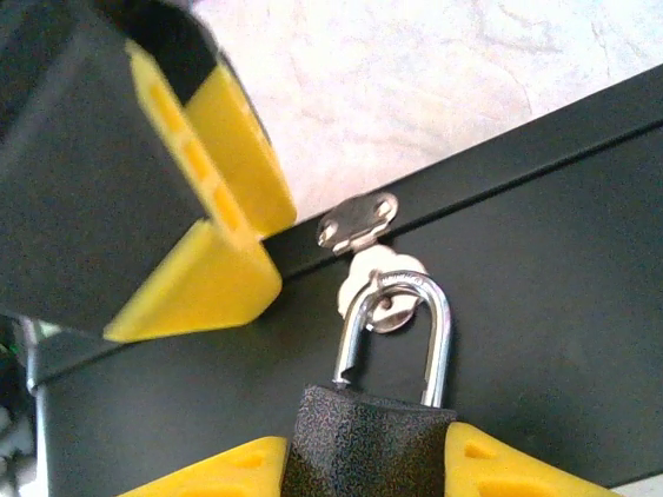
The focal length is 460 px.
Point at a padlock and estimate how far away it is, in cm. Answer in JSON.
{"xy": [364, 470], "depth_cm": 8.6}
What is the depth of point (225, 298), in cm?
11.0
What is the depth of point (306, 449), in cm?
8.8
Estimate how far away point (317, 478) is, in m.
0.086
